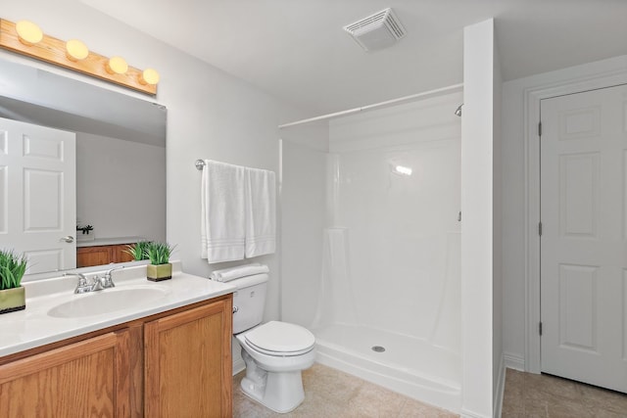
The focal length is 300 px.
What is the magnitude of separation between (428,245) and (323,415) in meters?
1.57

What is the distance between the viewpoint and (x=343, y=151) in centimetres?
315

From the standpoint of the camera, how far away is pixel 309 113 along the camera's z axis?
2951 mm

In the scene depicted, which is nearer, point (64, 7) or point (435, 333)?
point (64, 7)

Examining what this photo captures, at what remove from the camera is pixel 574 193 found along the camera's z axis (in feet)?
7.10

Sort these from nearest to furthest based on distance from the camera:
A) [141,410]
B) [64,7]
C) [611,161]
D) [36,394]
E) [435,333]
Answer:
[36,394] < [141,410] < [64,7] < [611,161] < [435,333]

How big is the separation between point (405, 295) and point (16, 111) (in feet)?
9.33

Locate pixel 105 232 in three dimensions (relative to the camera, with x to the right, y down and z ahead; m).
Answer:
(-1.09, 0.12, 1.58)

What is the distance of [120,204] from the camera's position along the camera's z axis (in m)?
1.64

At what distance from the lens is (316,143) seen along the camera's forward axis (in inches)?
121

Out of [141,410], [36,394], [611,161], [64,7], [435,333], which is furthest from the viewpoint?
[435,333]

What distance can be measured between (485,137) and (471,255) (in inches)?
24.7

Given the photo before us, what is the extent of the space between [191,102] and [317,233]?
1690 mm

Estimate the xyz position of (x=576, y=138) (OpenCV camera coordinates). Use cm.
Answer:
(187, -50, 215)

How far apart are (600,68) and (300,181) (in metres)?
2.33

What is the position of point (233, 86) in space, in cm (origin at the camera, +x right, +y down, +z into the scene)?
(-58, -90, 222)

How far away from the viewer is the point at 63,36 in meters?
1.42

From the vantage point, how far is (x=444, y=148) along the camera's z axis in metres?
2.57

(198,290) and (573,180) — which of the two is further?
(573,180)

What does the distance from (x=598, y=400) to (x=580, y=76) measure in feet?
7.10

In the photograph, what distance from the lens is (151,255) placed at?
5.50 ft

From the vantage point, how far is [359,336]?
280 cm

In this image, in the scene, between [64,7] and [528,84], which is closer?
[64,7]
